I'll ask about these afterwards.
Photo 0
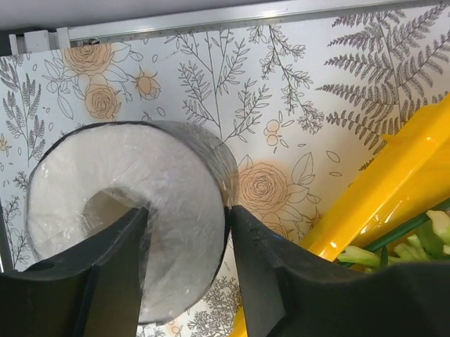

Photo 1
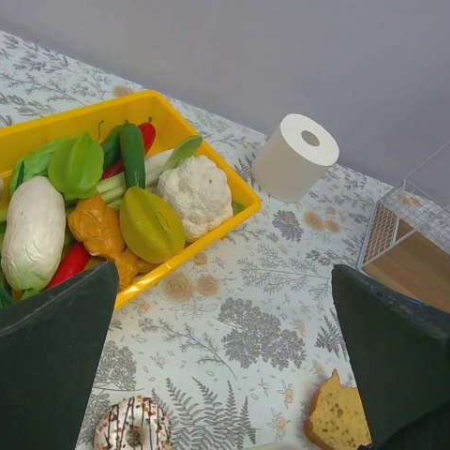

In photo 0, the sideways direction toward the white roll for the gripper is left.
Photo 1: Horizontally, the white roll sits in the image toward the right.
